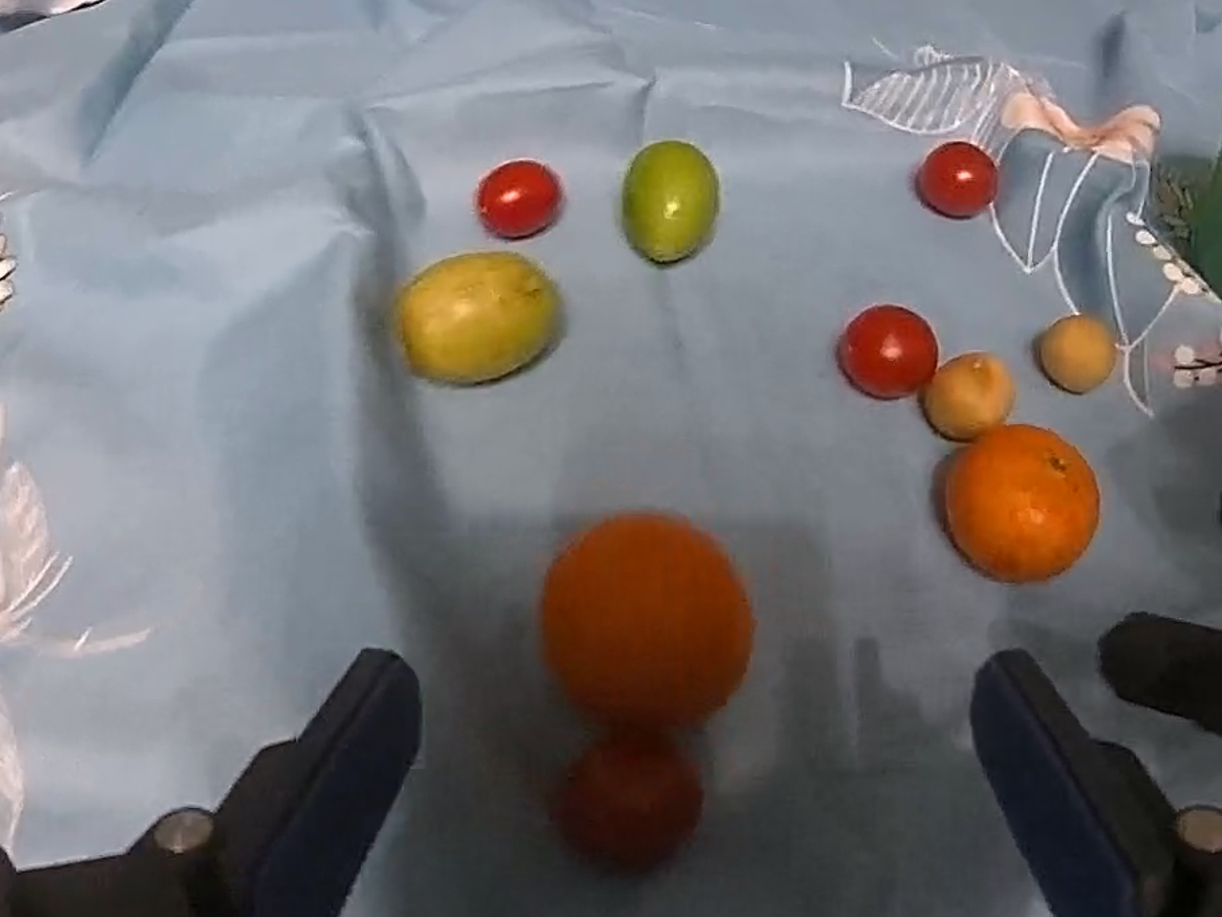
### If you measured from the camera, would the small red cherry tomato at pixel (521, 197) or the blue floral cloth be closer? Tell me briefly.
the blue floral cloth

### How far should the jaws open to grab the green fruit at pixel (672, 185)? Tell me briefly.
3.0 cm

